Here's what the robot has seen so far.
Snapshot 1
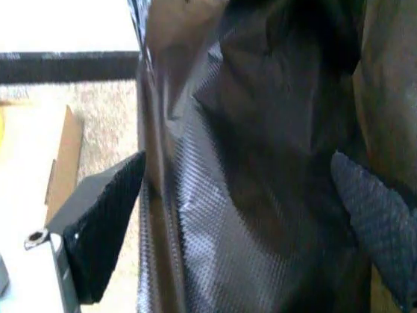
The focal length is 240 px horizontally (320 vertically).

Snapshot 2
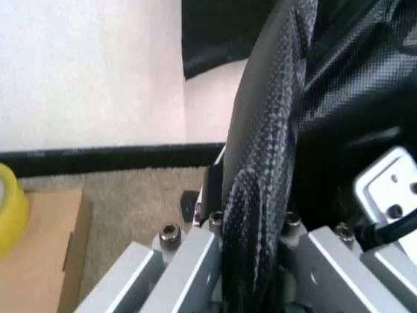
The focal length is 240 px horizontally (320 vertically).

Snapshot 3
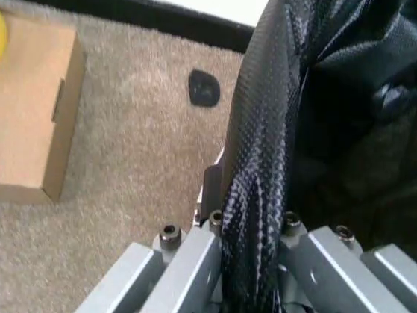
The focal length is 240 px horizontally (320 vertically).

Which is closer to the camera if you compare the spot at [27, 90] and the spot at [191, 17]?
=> The spot at [27, 90].
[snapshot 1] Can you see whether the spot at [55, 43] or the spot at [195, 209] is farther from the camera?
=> The spot at [55, 43].
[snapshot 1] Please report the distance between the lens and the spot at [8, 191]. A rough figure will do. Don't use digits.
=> Thirty-one centimetres.
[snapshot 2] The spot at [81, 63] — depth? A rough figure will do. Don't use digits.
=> Forty centimetres.
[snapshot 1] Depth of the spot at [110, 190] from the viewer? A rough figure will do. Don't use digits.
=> Nine centimetres.
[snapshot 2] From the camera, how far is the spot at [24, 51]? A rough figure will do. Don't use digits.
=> Thirty-eight centimetres.
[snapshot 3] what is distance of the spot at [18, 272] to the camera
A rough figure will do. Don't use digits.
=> Thirty centimetres.
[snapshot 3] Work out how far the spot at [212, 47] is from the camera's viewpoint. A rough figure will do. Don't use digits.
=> Forty-eight centimetres.
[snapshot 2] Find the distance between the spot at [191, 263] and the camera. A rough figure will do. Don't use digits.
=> Seven centimetres.
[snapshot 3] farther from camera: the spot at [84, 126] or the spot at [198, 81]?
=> The spot at [198, 81].
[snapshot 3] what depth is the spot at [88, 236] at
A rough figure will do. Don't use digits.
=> Thirty-three centimetres.
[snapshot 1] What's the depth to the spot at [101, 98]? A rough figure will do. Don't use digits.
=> Forty-three centimetres.
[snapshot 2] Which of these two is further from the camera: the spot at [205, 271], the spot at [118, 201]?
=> The spot at [118, 201].
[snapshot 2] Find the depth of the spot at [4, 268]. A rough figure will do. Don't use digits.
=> Thirty-five centimetres.
